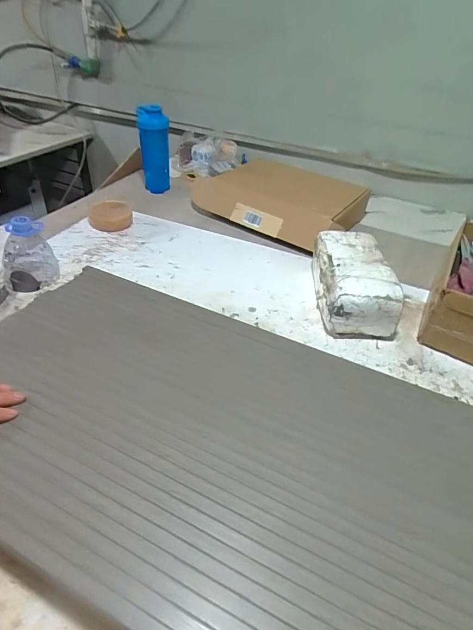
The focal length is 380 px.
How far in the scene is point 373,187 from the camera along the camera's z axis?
1.291 metres

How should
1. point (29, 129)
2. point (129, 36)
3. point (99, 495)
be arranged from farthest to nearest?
point (29, 129), point (129, 36), point (99, 495)

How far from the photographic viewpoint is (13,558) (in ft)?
1.267

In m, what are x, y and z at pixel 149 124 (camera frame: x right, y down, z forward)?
(-0.242, -0.530, 1.064)

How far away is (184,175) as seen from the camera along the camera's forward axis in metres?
1.333

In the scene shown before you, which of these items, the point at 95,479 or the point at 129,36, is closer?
the point at 95,479

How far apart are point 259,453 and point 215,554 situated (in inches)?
4.48

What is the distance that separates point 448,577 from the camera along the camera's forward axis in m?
0.352

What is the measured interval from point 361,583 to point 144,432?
0.265 m

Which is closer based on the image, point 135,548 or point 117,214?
point 135,548

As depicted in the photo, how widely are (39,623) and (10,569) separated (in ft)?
0.199

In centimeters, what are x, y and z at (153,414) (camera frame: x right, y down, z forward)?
(-10.2, 12.2, 46.8)

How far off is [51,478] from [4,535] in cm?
5.9

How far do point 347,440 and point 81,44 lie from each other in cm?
208.9

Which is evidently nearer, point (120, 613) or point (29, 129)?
point (120, 613)

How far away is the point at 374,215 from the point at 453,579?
98.1cm

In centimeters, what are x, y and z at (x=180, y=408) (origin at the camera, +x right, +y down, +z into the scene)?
(-6.9, 11.6, 47.6)

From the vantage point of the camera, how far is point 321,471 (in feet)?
1.384

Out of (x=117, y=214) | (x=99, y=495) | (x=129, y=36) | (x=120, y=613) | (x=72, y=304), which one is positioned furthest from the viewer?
(x=129, y=36)

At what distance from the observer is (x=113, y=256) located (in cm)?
87.8

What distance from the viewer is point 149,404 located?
48.0cm

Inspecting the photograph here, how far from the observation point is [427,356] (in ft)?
2.227

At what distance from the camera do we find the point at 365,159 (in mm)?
1160
